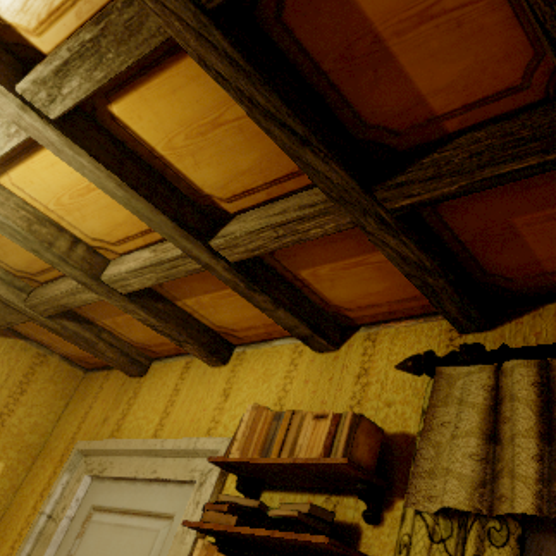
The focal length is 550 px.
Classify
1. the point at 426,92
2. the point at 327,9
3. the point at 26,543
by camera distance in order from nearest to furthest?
the point at 327,9, the point at 426,92, the point at 26,543

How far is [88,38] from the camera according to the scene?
1609 mm

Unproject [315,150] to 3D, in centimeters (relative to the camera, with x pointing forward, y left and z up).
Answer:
(166, -12, 39)

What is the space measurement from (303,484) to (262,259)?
3.17 ft

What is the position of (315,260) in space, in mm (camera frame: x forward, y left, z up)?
(2404, -181, 82)

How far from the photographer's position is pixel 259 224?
83.7 inches

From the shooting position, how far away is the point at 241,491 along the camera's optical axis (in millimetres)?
2584

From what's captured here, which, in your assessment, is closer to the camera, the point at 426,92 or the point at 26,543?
the point at 426,92

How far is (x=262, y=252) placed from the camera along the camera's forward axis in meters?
2.26

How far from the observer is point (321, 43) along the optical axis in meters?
1.47

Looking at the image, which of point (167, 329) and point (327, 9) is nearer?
point (327, 9)

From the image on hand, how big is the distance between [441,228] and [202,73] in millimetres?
978

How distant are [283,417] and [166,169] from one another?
3.69 feet

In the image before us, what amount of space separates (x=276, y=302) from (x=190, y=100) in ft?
3.41

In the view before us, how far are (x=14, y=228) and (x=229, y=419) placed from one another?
1.39 m

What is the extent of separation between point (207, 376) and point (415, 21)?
102 inches

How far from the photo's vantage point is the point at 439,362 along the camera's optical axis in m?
2.06

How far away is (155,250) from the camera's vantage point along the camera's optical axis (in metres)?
2.68

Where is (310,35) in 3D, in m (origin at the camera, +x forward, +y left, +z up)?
(1.46, -0.09, 0.67)

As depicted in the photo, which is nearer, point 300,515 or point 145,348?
point 300,515

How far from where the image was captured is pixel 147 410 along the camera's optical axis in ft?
12.2

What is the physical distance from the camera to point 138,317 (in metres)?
3.18

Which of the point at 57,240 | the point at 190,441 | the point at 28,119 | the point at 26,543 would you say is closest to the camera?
the point at 28,119
